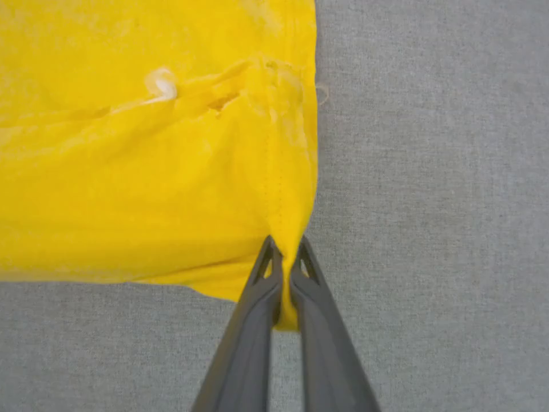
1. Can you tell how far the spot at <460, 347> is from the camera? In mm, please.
145
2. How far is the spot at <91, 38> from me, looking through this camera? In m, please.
0.166
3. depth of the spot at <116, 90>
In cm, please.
16.1
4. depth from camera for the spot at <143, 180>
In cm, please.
14.7
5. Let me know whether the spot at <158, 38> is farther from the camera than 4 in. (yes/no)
yes
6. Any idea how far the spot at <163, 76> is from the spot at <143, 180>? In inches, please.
2.4
